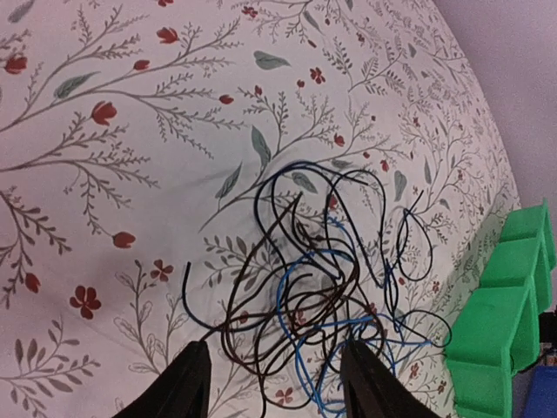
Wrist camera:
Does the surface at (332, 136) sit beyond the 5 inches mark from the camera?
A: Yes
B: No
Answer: A
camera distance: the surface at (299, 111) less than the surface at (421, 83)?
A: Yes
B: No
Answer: A
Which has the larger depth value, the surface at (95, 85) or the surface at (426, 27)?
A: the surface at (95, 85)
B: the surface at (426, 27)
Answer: B
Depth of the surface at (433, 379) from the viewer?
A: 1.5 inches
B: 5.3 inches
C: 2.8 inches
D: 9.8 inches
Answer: D
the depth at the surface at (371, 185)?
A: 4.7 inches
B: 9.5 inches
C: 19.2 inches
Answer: B
